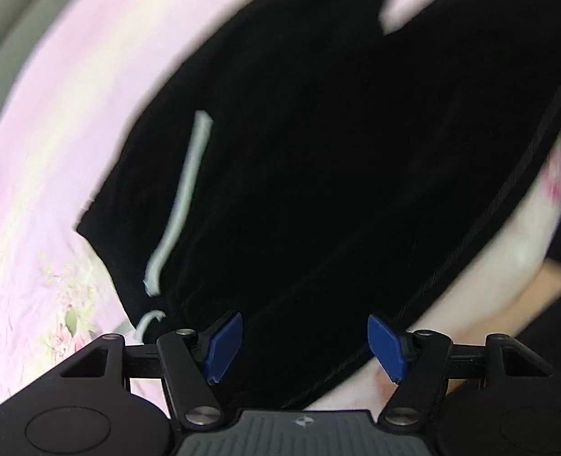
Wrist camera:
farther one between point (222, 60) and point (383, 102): point (222, 60)
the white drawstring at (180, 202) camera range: 34.8 centimetres
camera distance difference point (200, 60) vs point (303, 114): 10.8 centimetres
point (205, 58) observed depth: 41.4 centimetres
